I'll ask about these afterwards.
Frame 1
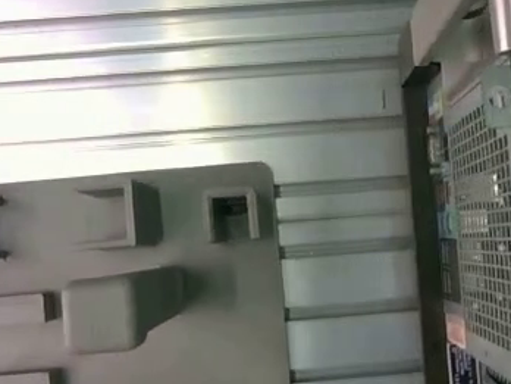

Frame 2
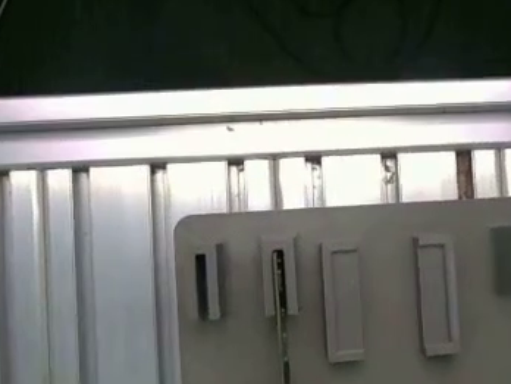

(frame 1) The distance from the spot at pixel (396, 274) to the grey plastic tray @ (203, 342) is 130 millimetres.
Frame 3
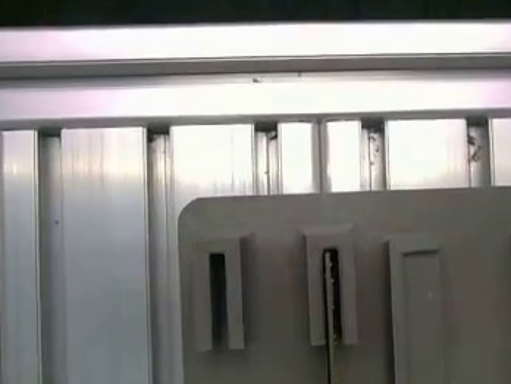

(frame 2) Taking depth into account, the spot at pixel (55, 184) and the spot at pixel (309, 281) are 140 millimetres apart.
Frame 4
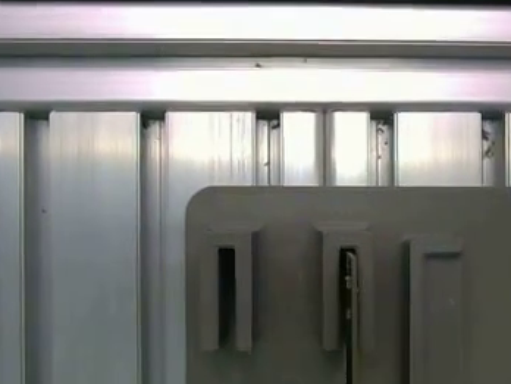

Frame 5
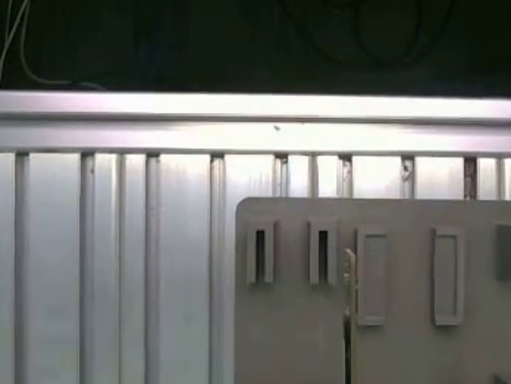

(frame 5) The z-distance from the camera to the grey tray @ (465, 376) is 344 millimetres.
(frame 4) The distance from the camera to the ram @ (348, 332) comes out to 176 millimetres.
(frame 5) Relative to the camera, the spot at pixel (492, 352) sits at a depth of 344 millimetres.
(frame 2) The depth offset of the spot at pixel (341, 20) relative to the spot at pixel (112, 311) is 852 millimetres.
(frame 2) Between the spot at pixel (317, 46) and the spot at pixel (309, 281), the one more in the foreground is the spot at pixel (309, 281).
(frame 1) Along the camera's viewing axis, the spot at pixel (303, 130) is 379 millimetres out.
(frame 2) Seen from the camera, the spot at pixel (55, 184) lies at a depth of 312 millimetres.
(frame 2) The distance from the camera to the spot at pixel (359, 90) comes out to 305 millimetres.
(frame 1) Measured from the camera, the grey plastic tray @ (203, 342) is 365 millimetres away.
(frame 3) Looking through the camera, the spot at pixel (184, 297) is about 210 millimetres away.
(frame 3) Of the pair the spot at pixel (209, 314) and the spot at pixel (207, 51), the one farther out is the spot at pixel (207, 51).
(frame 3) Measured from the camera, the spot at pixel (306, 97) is 220 millimetres away.
